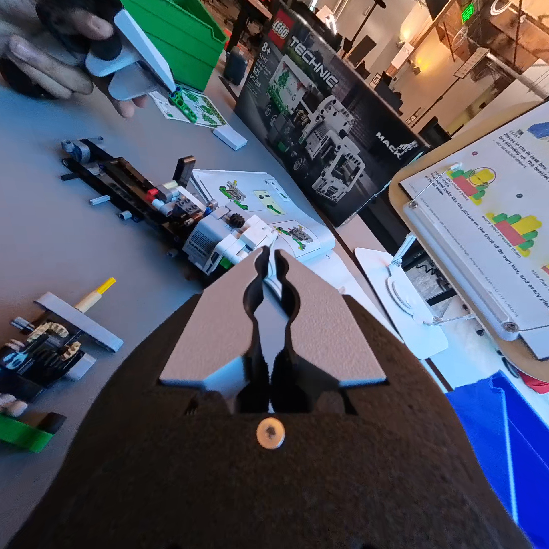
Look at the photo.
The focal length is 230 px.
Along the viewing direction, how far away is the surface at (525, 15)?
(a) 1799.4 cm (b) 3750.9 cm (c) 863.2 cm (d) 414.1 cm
(d)
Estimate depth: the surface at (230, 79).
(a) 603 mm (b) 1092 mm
(a)
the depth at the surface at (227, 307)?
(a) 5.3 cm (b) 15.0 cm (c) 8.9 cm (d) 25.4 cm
(c)
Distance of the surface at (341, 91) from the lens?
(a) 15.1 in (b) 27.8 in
(a)
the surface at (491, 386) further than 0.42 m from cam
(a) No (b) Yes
(a)
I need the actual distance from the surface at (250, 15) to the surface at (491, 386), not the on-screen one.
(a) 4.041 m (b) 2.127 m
(a)
